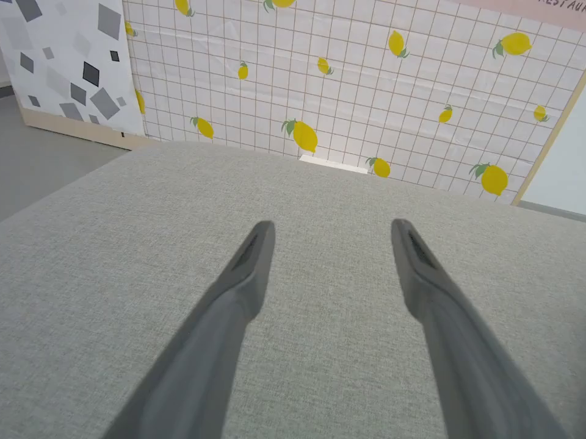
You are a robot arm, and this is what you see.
### From this vantage point, how far off is the lemon-patterned panel at pixel (359, 78)? Roughly is fine. Write numbers in words.
Seven hundred eighty-eight millimetres

### From this vantage point, how far off is the point at (92, 145)? Roughly is fine. Write numbers in words.
One thousand one hundred seventy-four millimetres

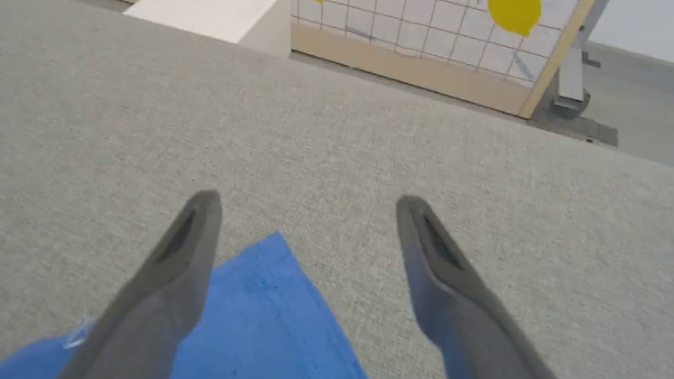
### From this vantage point, how far off is the white box at pixel (216, 4)? Roughly is fine. Write numbers in words.
Seven hundred forty-one millimetres

### From this vantage point, how far off is the point at (404, 313)? Roughly is fine. Write numbers in words.
Two hundred two millimetres

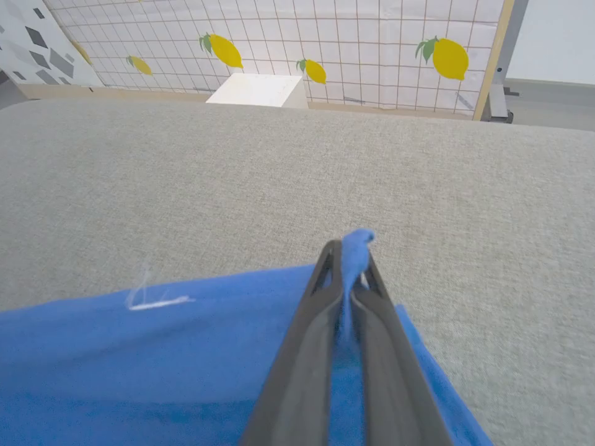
### From this vantage point, how far off is the lemon-print grid panel at pixel (341, 49)? Roughly is fine. Write numbers in words.
Seven hundred thirty-four millimetres

### From this vantage point, how far off is the point at (481, 191)? Roughly is fine. Write numbers in words.
Two hundred eighteen millimetres

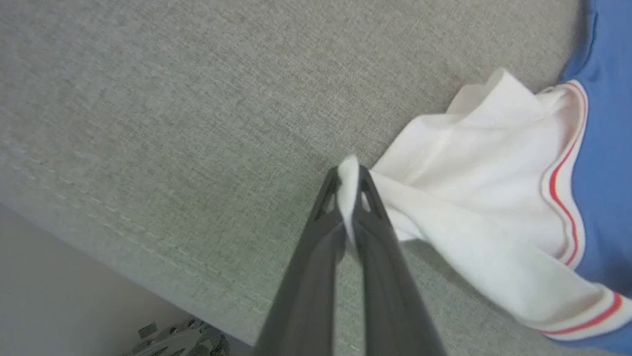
### From this vantage point, how far off is the white sleeve at pixel (482, 177)? Roughly is fine. Write numbers in words.
One hundred twenty-two millimetres

### From this vantage point, how far off is the point at (162, 210)? Roughly is fine. Write numbers in words.
One hundred ten millimetres

